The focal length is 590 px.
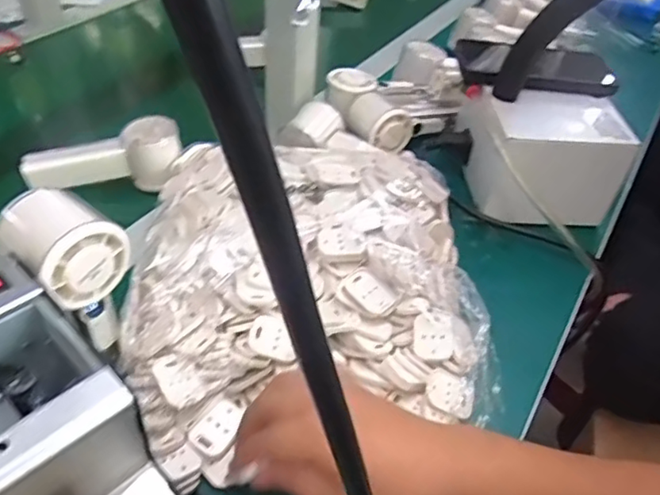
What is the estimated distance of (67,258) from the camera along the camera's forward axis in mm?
331

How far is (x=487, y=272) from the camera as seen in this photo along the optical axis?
1.965ft

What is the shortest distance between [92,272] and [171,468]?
134 mm

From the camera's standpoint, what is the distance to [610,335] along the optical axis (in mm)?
815

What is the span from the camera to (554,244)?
1.854ft

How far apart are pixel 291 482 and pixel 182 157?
349 mm

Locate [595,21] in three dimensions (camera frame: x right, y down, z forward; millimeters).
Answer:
(387, -330, 855)

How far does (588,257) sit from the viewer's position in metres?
0.54

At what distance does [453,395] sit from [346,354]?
84mm

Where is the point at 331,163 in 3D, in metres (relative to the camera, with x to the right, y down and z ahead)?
(0.001, -0.078, 0.548)

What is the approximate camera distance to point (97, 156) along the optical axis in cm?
56.7

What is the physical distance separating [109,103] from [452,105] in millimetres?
646

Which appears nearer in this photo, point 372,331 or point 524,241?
point 372,331

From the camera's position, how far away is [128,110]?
1.08m

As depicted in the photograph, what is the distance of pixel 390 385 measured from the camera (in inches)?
16.82

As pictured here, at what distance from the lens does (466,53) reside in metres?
0.63

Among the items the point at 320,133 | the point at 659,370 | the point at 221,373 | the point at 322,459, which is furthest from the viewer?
the point at 659,370

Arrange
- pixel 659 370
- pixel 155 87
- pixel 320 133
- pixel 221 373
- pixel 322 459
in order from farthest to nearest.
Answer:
pixel 155 87
pixel 659 370
pixel 320 133
pixel 221 373
pixel 322 459

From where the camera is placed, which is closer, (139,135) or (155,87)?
(139,135)

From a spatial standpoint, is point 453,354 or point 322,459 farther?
point 453,354

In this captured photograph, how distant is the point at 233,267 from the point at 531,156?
0.939 ft

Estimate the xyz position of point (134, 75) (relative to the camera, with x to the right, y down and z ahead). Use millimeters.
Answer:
(-361, -317, 1085)

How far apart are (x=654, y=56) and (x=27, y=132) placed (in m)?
0.98
